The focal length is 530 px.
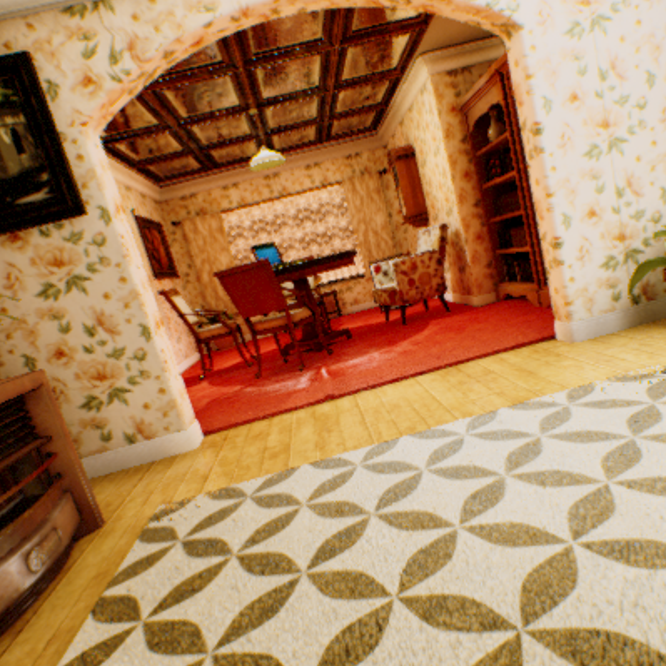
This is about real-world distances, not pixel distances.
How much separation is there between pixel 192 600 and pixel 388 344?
4.48m

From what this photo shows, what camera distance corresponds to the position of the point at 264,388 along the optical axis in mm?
5558

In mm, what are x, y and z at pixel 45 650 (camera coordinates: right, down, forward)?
(-1010, 1132, 1883)

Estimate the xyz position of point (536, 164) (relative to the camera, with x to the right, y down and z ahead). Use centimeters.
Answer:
(154, -124, 400)

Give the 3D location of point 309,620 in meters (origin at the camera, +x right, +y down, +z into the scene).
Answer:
(-0.07, 0.88, 1.57)

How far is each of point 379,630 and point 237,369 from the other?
609 centimetres

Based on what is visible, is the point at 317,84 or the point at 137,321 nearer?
the point at 137,321

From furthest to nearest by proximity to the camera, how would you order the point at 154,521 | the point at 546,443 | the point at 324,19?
the point at 324,19, the point at 154,521, the point at 546,443

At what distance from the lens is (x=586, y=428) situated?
2.37 metres

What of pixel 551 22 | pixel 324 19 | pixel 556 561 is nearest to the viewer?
pixel 556 561

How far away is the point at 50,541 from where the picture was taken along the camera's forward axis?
2.42 m

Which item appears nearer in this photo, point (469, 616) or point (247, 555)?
point (469, 616)

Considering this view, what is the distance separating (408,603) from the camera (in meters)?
1.49

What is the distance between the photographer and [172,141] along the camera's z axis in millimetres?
7745

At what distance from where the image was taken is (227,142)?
27.6 ft

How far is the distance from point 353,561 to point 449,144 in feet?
20.5

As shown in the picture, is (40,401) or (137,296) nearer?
(40,401)

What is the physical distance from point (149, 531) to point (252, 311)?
11.3ft

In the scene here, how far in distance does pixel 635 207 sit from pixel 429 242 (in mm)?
3652

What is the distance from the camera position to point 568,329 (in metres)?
4.07

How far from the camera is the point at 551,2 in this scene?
379cm

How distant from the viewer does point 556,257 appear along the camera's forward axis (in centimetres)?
402

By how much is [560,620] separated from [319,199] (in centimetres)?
1027
